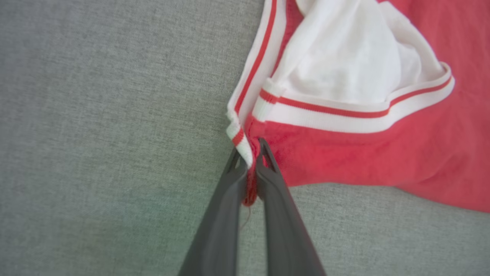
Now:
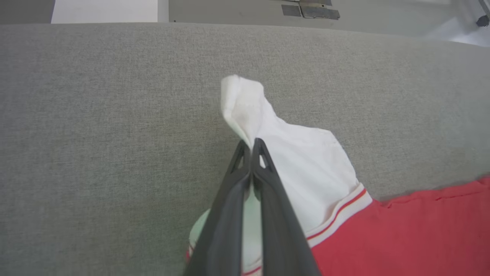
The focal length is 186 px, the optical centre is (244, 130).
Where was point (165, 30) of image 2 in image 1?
out of view
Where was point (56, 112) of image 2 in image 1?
out of view
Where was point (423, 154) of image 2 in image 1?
out of view
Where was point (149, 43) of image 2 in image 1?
out of view
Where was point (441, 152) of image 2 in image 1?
out of view
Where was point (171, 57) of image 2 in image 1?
out of view
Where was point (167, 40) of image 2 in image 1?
out of view
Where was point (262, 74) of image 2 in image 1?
out of view
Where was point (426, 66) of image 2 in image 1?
out of view
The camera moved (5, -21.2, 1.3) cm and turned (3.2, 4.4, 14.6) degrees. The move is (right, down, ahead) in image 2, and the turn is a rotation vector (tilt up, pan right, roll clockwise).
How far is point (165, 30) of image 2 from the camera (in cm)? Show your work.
In image 1: out of view, so can't triangulate
Estimated depth ~ 17.7 cm
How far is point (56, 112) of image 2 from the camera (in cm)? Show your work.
In image 1: out of view, so can't triangulate
Estimated depth ~ 13.6 cm
